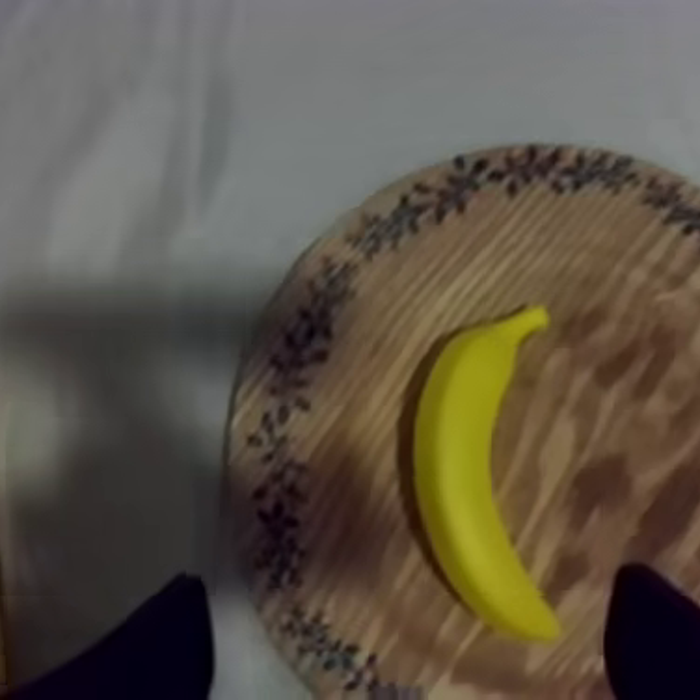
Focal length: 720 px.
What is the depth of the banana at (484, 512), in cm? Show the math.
True span ≈ 14.6 cm
Edges: (478, 324), (489, 626)
Span in the image = √((489 − 478)² + (626 − 324)²) = 302 px
Distance = focal length × true span ÷ span in the image = 720 × 14.6 ÷ 302 = 34.8 cm
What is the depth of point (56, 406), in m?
0.349
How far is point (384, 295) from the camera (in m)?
0.362
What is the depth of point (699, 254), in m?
0.377
